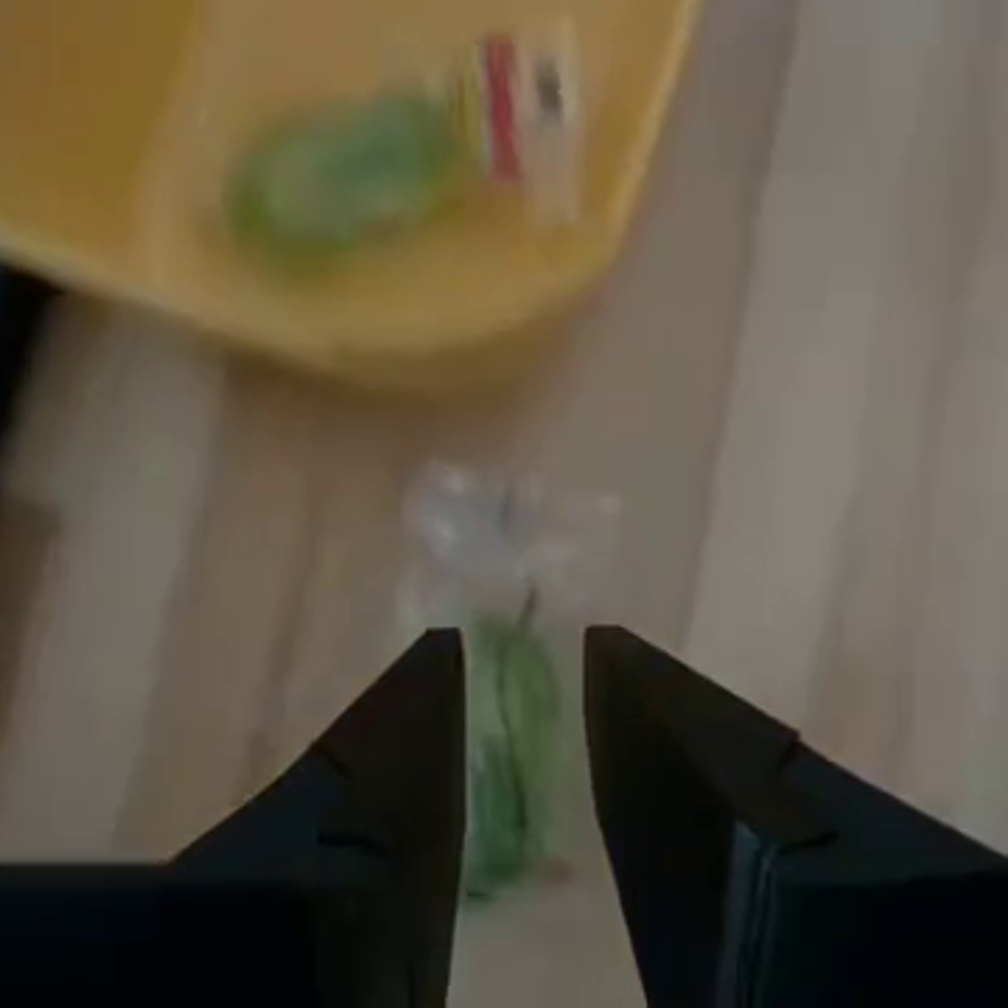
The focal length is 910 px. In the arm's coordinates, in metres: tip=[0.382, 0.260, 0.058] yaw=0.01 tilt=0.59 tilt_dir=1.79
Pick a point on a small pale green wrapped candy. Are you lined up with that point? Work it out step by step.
Small pale green wrapped candy: pixel (502, 681)
Where the gripper would land: (526, 684)
Error right in the picture ≈ -0.004 m
Error up in the picture ≈ 0.000 m
Picture right, in the arm's axes = (cos(yaw), sin(yaw)) = (cos(0.01), sin(0.01)) = (1.000, 0.010)
Picture up, in the arm's axes = (-sin(yaw), cos(yaw)) = (-0.010, 1.000)
Move = error right × picture right + error up × picture up = -0.004 × (1.000, 0.010) + 0.000 × (-0.010, 1.000) = (-0.004, 0.000) m
Target = tip + move = (0.382, 0.260) + (-0.004, 0.000) = (0.378, 0.260) m
Length of the move = √((-0.004)² + 0.000²) = 0.004 m
Lined up (within 0.02 m)? 0.004 < 0.02, so yes
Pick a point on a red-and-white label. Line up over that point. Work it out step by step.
Red-and-white label: pixel (525, 119)
Where the gripper would land: (526, 684)
Error right in the picture ≈ 0.003 m
Error up in the picture ≈ 0.105 m
Picture right, in the arm's axes = (cos(yaw), sin(yaw)) = (cos(0.01), sin(0.01)) = (1.000, 0.010)
Picture up, in the arm's axes = (-sin(yaw), cos(yaw)) = (-0.010, 1.000)
Move = error right × picture right + error up × picture up = 0.003 × (1.000, 0.010) + 0.105 × (-0.010, 1.000) = (0.002, 0.105) m
Target = tip + move = (0.382, 0.260) + (0.002, 0.105) = (0.384, 0.365) m
Length of the move = √(0.002² + 0.105²) = 0.105 m
Lined up to begin with (within 0.02 m)? 0.105 ≥ 0.02, so no
